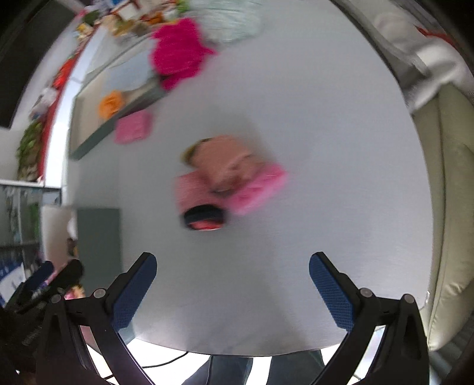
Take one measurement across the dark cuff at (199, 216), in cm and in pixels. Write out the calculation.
Real size ≈ 4.6 cm
Edges: (182, 219), (224, 214)
Size in the image = √((224 - 182)² + (219 - 214)²) = 42 px
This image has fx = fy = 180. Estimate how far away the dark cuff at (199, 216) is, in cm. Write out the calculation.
Distance from the camera = focal length × real size / size in the image = 180 × 4.6 / 42 = 19.7 cm
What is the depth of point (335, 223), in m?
0.204
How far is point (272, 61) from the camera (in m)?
0.226
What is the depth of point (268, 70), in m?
0.228
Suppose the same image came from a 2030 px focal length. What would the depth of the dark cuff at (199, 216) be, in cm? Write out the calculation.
Distance from the camera = focal length × real size / size in the image = 2030 × 4.6 / 42 = 222.3 cm
